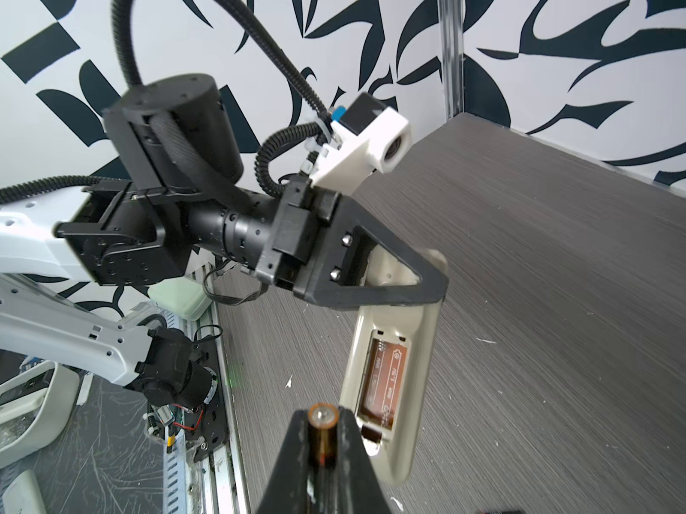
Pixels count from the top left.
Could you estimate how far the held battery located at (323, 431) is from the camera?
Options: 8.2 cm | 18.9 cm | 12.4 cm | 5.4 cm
8.2 cm

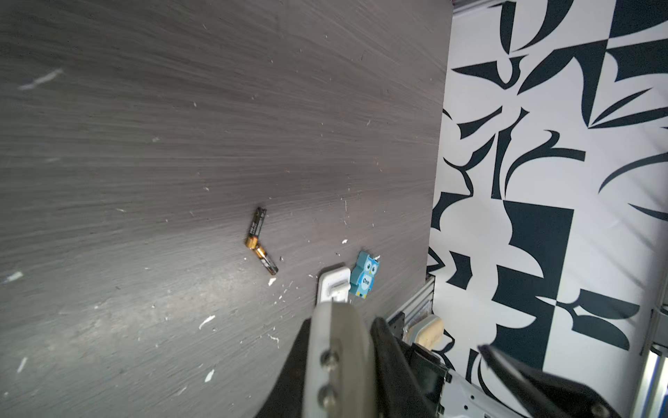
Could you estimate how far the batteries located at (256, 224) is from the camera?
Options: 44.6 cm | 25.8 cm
25.8 cm

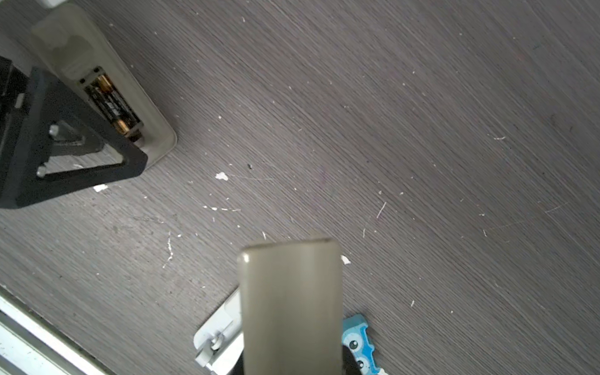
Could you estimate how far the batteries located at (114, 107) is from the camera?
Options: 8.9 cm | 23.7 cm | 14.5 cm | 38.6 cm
23.7 cm

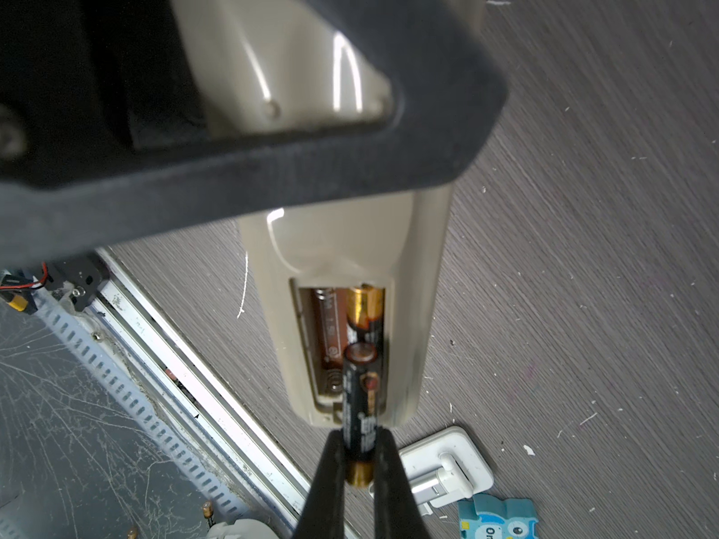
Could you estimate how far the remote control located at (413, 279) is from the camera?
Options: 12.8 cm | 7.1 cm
7.1 cm

